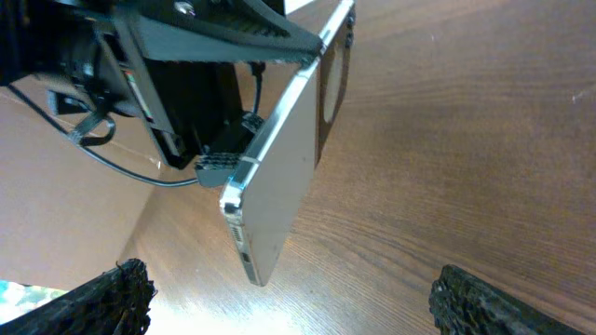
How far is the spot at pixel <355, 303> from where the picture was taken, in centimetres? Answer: 26.5 cm
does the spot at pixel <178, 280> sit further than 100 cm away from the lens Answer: No
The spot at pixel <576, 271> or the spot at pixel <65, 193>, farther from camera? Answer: The spot at pixel <65, 193>
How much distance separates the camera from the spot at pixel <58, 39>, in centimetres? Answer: 18.6 cm
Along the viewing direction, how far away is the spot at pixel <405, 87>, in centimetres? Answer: 32.6 cm
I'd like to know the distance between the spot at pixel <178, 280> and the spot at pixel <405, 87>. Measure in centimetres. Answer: 47.9 cm
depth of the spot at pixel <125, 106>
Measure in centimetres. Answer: 18.9 cm
